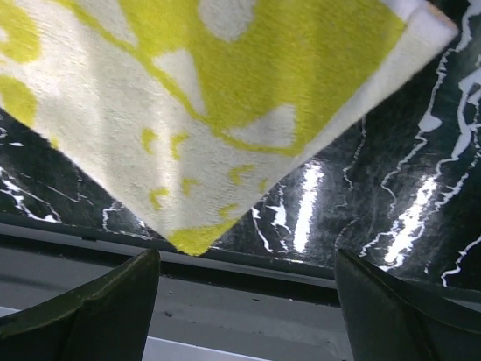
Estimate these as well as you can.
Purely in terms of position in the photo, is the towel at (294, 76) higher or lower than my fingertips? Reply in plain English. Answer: The towel at (294, 76) is higher in the photo.
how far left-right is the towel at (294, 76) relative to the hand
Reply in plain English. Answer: Roughly 0.7 in right.
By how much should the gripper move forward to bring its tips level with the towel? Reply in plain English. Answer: Roughly 1.1 in.
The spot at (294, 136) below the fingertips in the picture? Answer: No.
